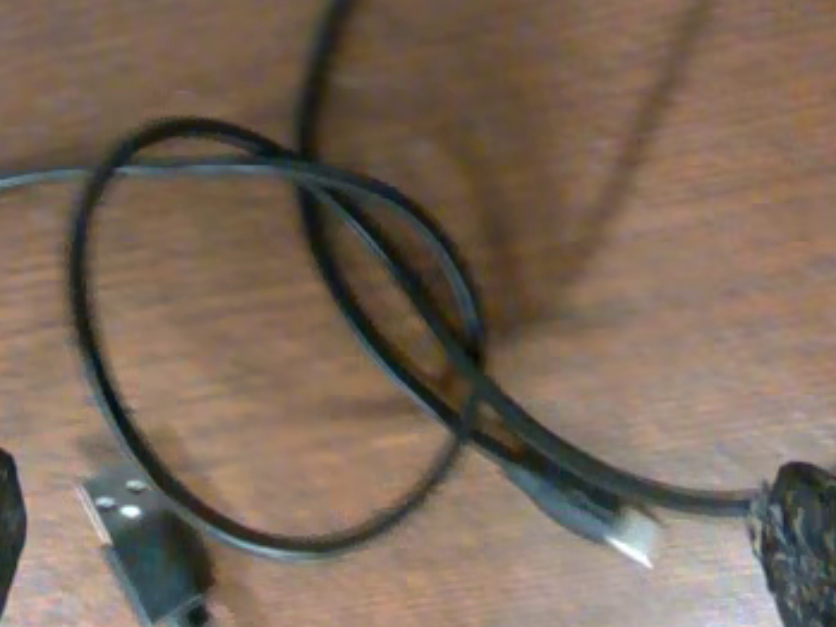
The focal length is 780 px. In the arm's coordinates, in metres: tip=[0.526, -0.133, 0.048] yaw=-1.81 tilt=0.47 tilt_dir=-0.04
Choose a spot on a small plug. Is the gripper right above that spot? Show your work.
Small plug: at (585, 508)
Where the gripper would land: (428, 408)
Gap right in the image ≈ 0.029 m
Gap up in the image ≈ -0.017 m
Image right, in the arm's axes = (cos(yaw), sin(yaw)) = (cos(-1.81), sin(-1.81)) = (-0.237, -0.972)
Image up, in the arm's axes = (-sin(yaw), cos(yaw)) = (0.972, -0.237)
Move = gap right * image right + gap up * image up = 0.029 * (-0.237, -0.972) + (-0.017) * (0.972, -0.237) = (-0.023, -0.024) m
Target = tip + move = (0.526, -0.133) + (-0.023, -0.024) = (0.503, -0.157) m
Distance to move = sqrt((-0.023)^2 + (-0.024)^2) = 0.033 m
Lined up (within 0.02 m)? 0.033 >= 0.02, so no
